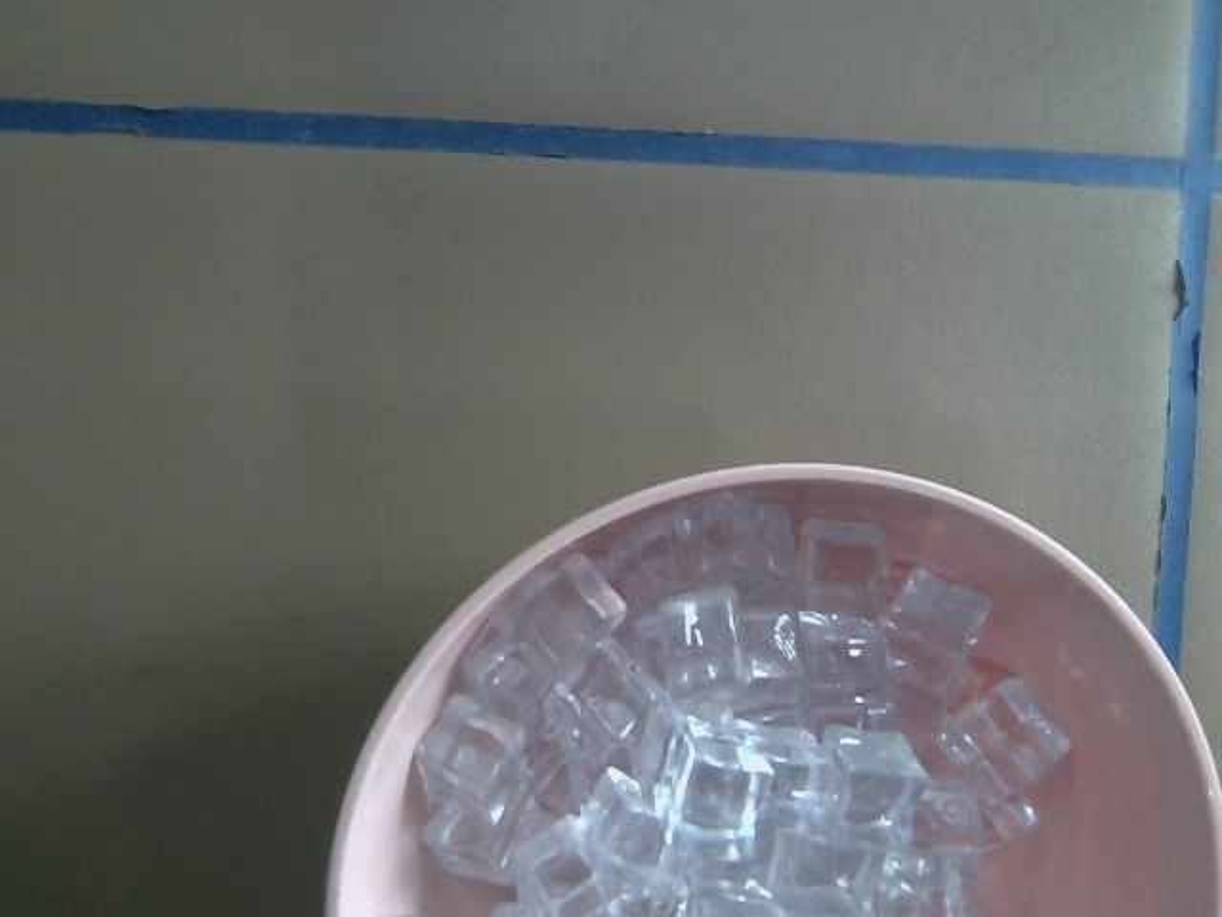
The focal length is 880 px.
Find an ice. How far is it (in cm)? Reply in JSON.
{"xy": [842, 554], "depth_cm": 23.9}
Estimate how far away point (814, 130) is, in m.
0.29
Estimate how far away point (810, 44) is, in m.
0.28
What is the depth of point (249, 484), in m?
0.28
